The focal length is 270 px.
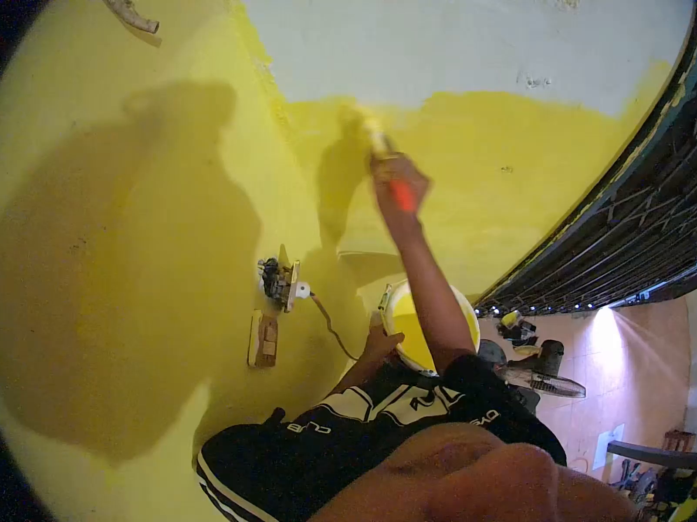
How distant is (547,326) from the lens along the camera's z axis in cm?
156.3

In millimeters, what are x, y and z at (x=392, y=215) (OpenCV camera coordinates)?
(61, -63, 364)

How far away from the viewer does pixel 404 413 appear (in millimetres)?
335

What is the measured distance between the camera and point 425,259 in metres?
0.38

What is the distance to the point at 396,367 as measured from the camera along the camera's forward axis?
55.4cm

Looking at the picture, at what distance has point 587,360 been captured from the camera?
138.7cm

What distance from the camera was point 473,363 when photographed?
372 mm

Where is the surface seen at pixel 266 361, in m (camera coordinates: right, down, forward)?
(-0.122, 0.147, 0.363)

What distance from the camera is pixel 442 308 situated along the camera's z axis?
382 millimetres

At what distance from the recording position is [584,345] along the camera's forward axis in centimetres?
145.0

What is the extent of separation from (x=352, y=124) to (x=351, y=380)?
466 millimetres

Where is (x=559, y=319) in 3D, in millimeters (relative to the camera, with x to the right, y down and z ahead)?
(1621, 471, 1564)

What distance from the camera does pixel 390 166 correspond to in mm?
327

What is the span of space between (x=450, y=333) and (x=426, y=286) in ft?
0.28

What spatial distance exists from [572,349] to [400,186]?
2195 millimetres

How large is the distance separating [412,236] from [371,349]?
0.30m
